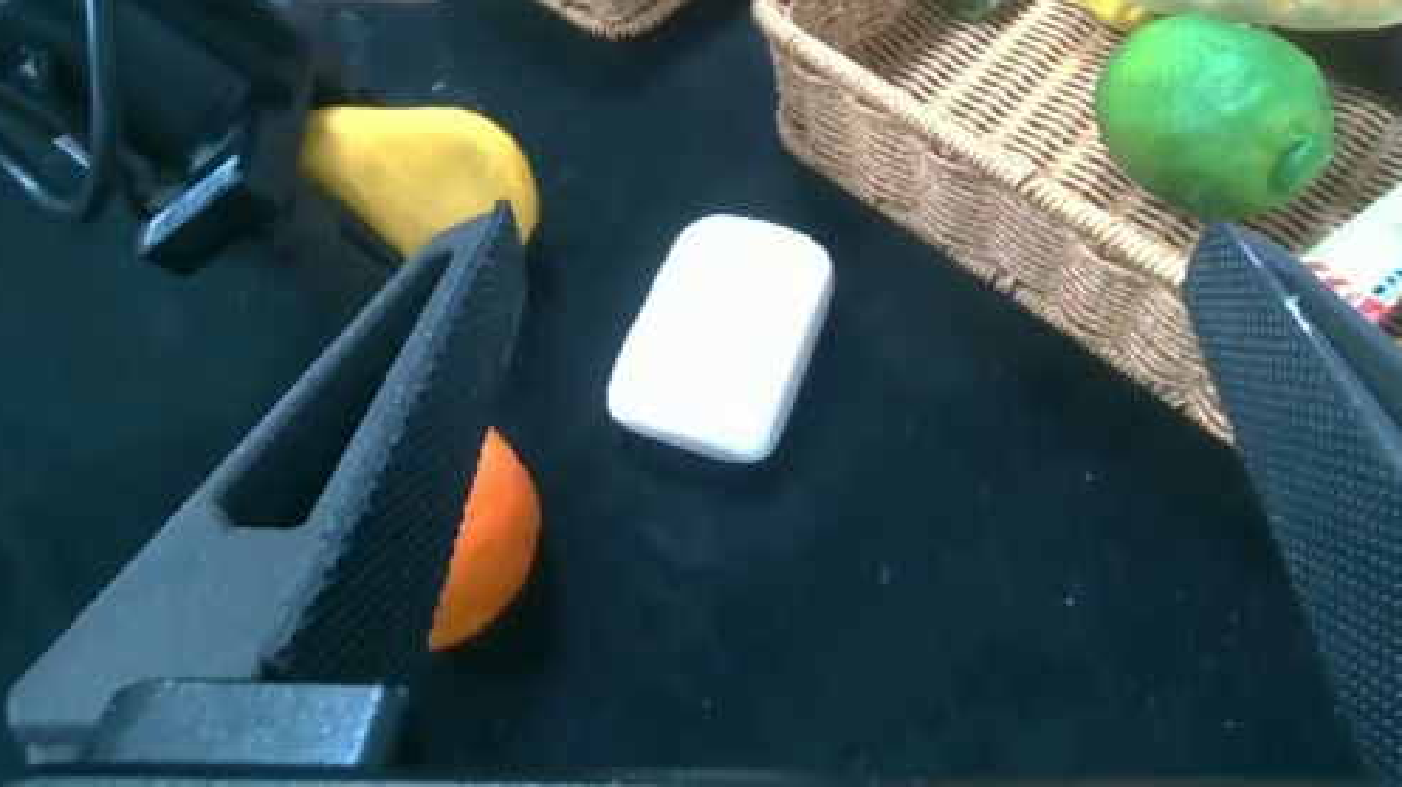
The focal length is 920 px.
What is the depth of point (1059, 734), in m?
0.257
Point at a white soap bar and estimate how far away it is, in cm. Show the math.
Location: (709, 376)
Endpoints: (682, 446), (762, 223)
Size in the image = sqrt((762 - 682)^2 + (446 - 223)^2) = 237 px
Physical size: about 8.6 cm
Depth = focal length * physical size / size in the image = 920 * 8.6 / 237 = 33.4 cm
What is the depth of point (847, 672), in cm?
27.2
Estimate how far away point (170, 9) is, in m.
0.256
